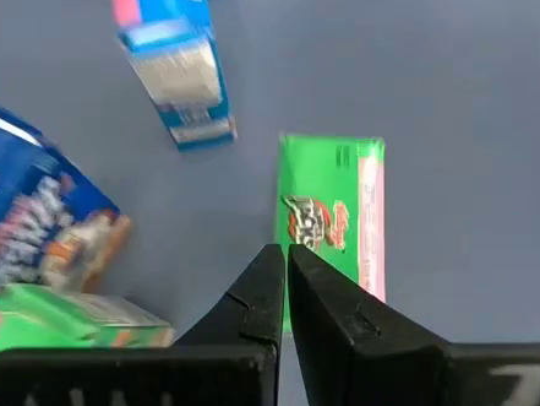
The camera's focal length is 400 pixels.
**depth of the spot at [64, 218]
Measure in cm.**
18.7 centimeters.

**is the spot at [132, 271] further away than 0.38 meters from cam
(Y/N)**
N.

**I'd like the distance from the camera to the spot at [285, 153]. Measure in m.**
0.150 meters.

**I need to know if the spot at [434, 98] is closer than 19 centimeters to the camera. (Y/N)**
N.

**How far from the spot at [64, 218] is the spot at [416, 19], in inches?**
11.5 inches.

